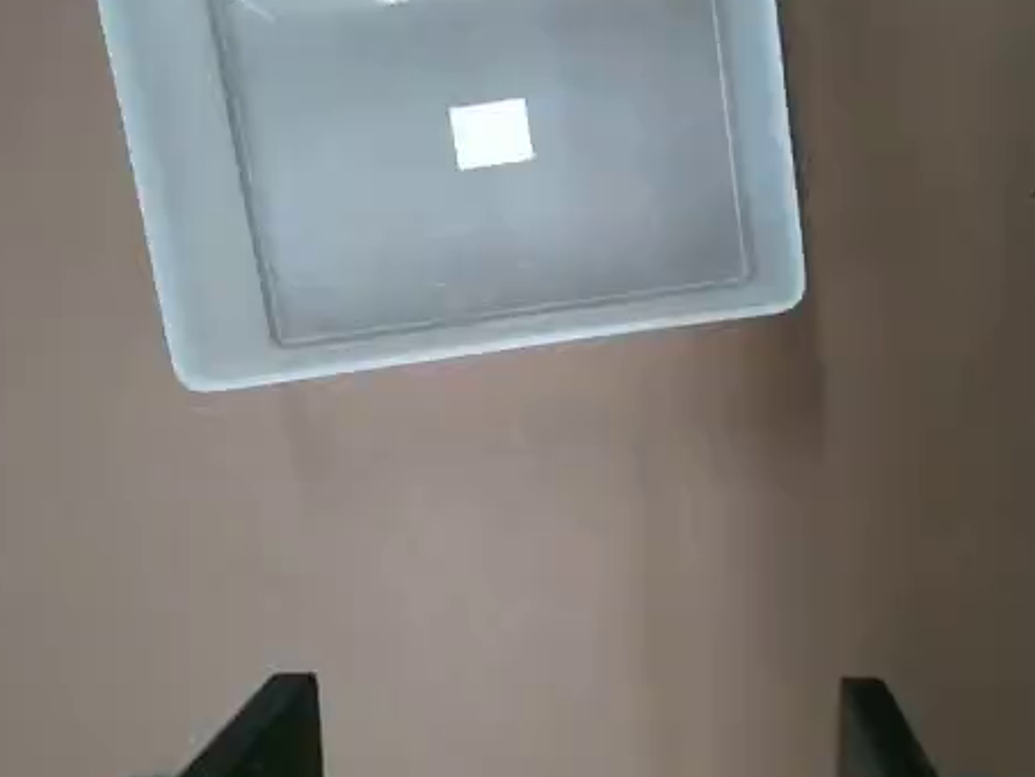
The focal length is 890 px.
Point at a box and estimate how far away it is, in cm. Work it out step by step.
Position in the image: (478, 334)
Edges: (129, 144), (780, 53)
Size in pixels = sqrt((780 - 129)**2 + (144 - 53)**2) = 657 px
True size ~ 32.1 cm
Distance from the camera = focal length * true size / size in pixels = 890 * 32.1 / 657 = 43.5 cm
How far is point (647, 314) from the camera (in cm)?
47.2
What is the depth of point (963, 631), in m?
0.567
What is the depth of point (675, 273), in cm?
54.3
